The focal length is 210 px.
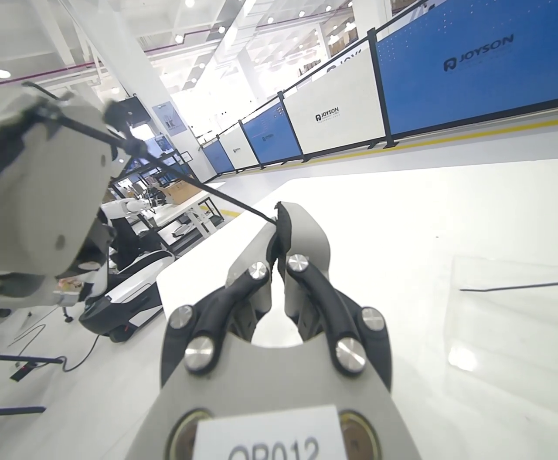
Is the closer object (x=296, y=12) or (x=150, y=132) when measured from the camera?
(x=150, y=132)

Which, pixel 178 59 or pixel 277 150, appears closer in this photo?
pixel 277 150

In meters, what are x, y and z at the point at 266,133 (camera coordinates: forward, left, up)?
(3.281, 0.250, 1.472)

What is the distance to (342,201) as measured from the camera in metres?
0.47

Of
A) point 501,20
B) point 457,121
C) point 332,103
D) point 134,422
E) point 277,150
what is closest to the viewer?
point 134,422

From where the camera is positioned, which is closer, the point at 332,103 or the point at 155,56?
the point at 332,103

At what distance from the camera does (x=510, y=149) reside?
4.239ft

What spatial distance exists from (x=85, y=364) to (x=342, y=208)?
2.42 metres

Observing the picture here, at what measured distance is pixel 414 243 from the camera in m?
0.29

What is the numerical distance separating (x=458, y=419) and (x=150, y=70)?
5.97 metres

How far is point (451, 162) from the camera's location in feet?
4.77

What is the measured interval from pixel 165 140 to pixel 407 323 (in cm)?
516.8

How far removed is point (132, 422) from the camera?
104.0 centimetres

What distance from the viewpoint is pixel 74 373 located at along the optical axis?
154.7 centimetres

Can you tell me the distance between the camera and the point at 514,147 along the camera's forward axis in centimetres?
130.0

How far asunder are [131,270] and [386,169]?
2449 millimetres

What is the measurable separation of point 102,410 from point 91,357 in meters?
0.69

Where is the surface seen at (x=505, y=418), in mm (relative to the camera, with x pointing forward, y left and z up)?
(132, -155, -137)

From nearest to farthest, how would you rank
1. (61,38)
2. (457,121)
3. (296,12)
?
1. (457,121)
2. (61,38)
3. (296,12)

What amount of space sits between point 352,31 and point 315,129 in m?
5.77

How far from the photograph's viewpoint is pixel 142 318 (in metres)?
1.61

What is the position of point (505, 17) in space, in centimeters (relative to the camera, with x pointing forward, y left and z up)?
(126.8, -148.1, 135.8)

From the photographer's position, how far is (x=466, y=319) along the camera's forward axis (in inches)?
7.45
